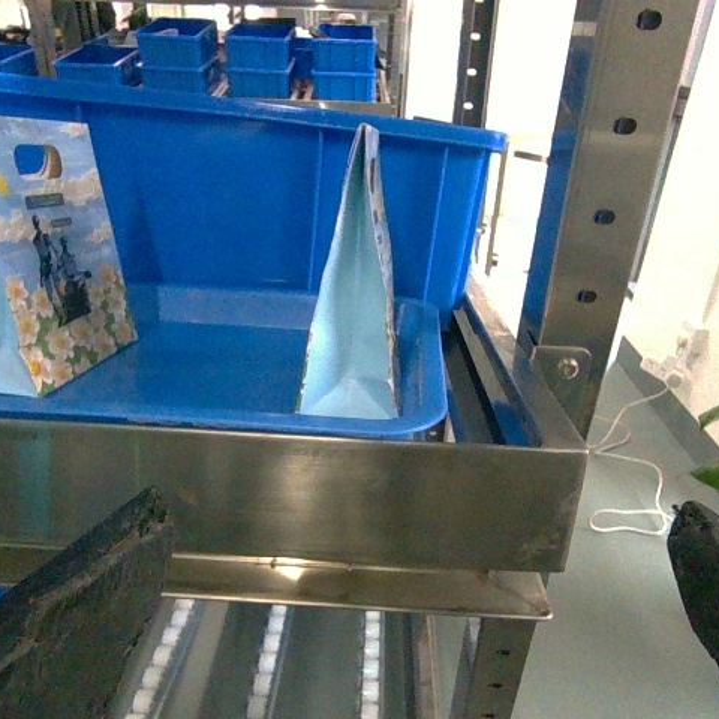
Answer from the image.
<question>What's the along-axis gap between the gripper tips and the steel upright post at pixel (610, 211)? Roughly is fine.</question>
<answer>I'd say 0.27 m.</answer>
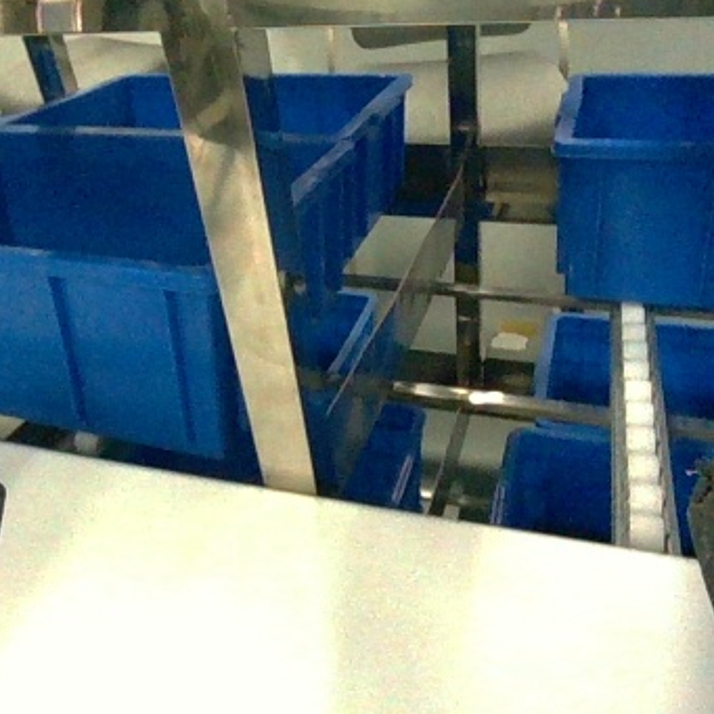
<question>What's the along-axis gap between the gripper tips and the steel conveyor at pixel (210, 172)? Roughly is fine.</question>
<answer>I'd say 0.31 m.</answer>
